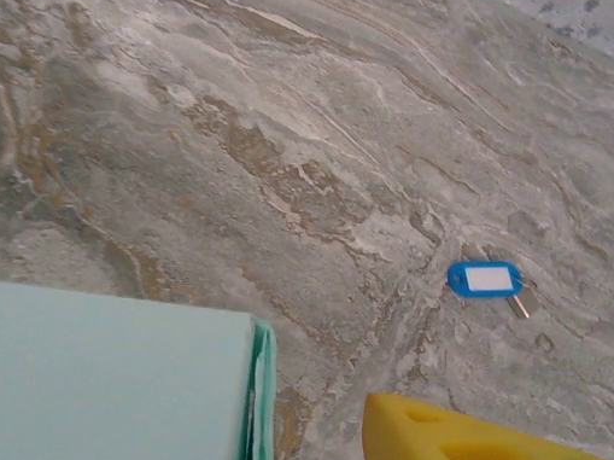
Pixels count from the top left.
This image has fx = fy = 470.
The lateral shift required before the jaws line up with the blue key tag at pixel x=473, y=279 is 0.136 metres to the right.
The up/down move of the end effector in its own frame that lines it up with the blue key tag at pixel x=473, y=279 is 0.071 metres down.
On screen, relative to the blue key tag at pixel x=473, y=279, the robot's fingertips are lower.
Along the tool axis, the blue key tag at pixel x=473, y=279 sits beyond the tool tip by 0.178 metres.
